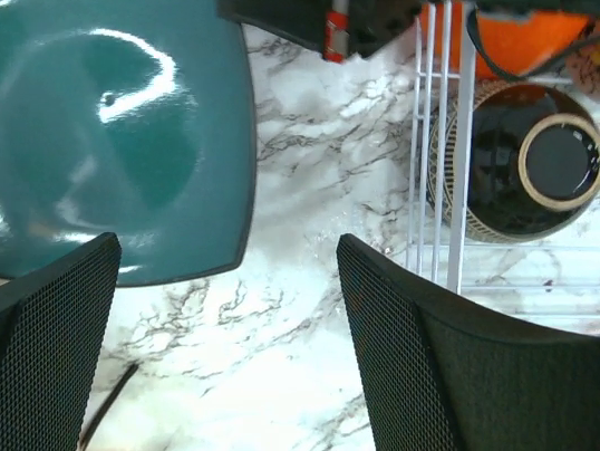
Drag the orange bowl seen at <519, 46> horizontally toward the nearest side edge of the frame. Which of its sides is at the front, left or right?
Right

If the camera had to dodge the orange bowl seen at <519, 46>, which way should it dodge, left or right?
Left

